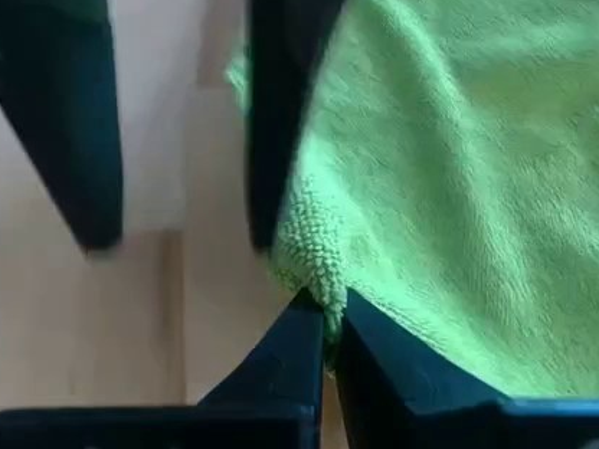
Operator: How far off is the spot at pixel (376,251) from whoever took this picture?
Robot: Close to 188mm.
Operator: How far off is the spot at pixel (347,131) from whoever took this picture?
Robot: Close to 208mm.
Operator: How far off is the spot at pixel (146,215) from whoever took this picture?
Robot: Close to 198mm.
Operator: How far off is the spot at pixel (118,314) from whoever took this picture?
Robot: Close to 183mm.
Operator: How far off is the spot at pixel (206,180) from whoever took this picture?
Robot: Close to 205mm.
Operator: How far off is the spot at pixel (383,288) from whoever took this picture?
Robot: Close to 181mm.
